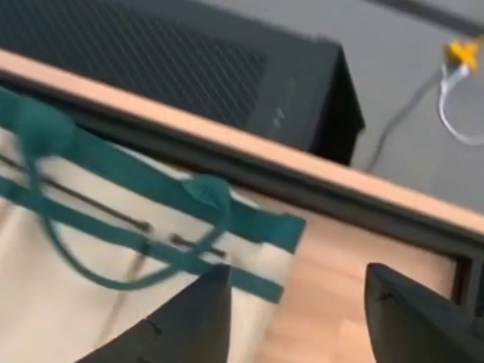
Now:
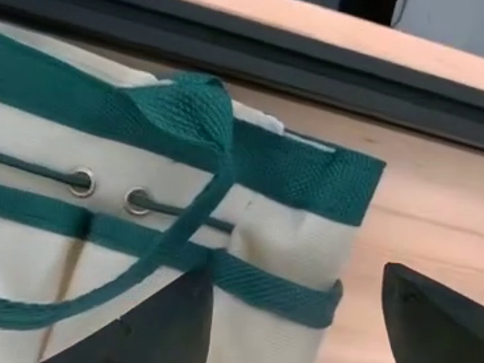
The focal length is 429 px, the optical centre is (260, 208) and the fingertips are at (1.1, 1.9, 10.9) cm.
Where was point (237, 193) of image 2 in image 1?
[227, 236]
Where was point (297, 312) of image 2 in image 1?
[262, 298]
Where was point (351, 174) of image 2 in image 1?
[290, 226]
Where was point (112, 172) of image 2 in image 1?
[161, 223]
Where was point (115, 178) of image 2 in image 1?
[162, 226]
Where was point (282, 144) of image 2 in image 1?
[254, 211]
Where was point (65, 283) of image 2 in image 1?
[134, 273]
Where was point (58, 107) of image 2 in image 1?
[142, 187]
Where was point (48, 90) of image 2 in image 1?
[139, 179]
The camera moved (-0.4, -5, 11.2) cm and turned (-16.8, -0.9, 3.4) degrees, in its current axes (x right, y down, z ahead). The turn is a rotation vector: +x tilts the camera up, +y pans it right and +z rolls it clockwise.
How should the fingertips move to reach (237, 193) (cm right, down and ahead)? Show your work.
Match in image 1: (227, 236)
Lens distortion: small
With the camera's turn undone = (227, 236) rotated by (16.8, 0.9, -3.4) degrees = (231, 110)
Shift in y = 110 - 193 = -83 px
Pixels from centre = 110 - 208 = -98 px
Depth = (focal length * move down - pixels from centre * move ahead) / shift = (429 * (-5) - (-98) * 11.2) / (-83) = (-2145 - (-1097.6)) / (-83) = -1047.4 / (-83) = 12.6 cm
Right of the camera = (x - centre x) * depth / focal length = (237 - 260) * 12.6 / 429 = -0.7 cm
Down from the camera = (y - centre y) * depth / focal length = (193 - 208) * 12.6 / 429 = -0.4 cm
From the fingertips = (right, down, depth) - fingertips = (-0.7, -0.4, 12.6) - (1.1, 1.9, 10.9) = (-1.8, -2.3, 1.7) cm
Would the fingertips close on that exact spot? no
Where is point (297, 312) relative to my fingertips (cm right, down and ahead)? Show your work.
Match in image 1: (262, 298)
Lens distortion: small
With the camera's turn undone = (262, 298) rotated by (16.8, 0.9, -3.4) degrees = (270, 170)
Shift in y = 170 - 312 = -142 px
Pixels from centre = 170 - 208 = -38 px
Depth = (focal length * move down - pixels from centre * move ahead) / shift = (429 * (-5) - (-38) * 11.2) / (-142) = (-2145 - (-425.6)) / (-142) = -1719.4 / (-142) = 12.1 cm
Right of the camera = (x - centre x) * depth / focal length = (297 - 260) * 12.1 / 429 = 1.0 cm
Down from the camera = (y - centre y) * depth / focal length = (312 - 208) * 12.1 / 429 = 2.9 cm
From the fingertips = (right, down, depth) - fingertips = (1.0, 2.9, 12.1) - (1.1, 1.9, 10.9) = (-0.1, 1.0, 1.2) cm
Would the fingertips close on that exact spot? maybe
